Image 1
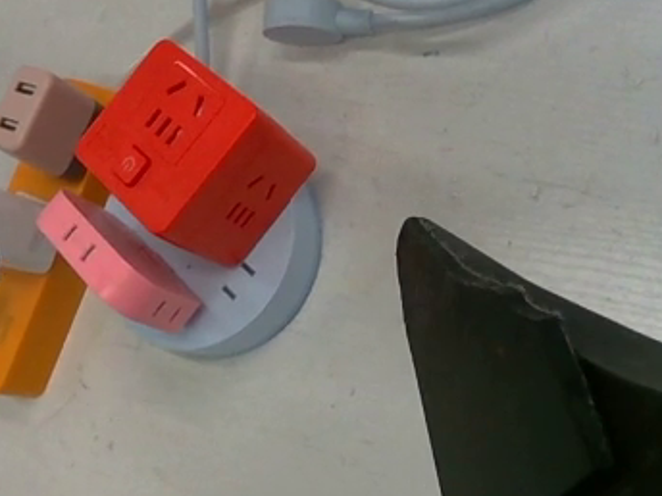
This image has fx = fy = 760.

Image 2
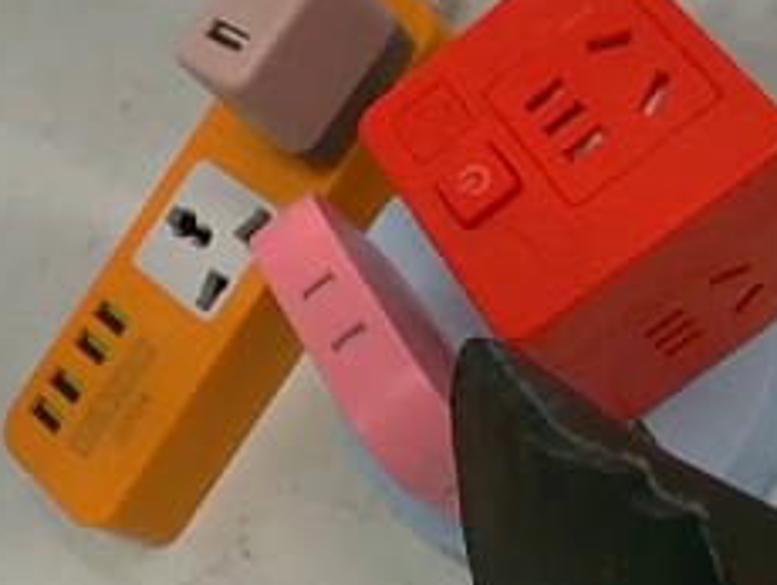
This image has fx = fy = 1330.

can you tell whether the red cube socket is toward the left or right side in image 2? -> right
